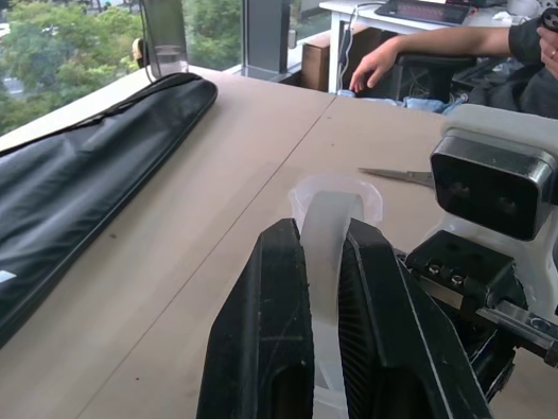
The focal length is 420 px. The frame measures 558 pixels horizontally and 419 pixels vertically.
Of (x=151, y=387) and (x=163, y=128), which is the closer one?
(x=151, y=387)

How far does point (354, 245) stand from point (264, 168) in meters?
0.44

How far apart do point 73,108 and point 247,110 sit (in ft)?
0.86

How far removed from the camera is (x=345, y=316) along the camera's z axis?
76 millimetres

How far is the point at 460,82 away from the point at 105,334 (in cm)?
103.6

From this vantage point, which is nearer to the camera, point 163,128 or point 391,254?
point 391,254

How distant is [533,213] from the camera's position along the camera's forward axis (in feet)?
0.49

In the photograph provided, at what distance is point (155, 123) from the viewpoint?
0.53 meters

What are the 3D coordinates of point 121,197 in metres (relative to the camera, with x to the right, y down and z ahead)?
(-0.159, -0.012, 0.422)

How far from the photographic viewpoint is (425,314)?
6.6cm

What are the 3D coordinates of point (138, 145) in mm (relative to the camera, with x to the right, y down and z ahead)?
(-163, -74, 484)

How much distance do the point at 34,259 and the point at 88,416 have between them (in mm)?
138

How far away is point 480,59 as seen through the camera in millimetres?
1031

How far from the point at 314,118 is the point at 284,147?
0.357 feet

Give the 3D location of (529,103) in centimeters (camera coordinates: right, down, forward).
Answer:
(56.1, -23.7, 92.9)

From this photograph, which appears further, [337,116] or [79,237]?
[337,116]

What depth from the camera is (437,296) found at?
0.17 metres

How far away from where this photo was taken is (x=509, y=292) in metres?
0.17

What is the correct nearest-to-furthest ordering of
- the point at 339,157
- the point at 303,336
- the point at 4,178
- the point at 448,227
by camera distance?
the point at 303,336 → the point at 448,227 → the point at 4,178 → the point at 339,157

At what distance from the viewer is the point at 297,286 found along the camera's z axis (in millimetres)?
70

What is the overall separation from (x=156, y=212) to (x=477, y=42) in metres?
0.94

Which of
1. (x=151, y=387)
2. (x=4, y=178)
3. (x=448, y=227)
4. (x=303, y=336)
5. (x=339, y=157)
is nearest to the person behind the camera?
(x=303, y=336)

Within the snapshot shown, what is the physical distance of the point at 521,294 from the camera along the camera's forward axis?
0.18 metres
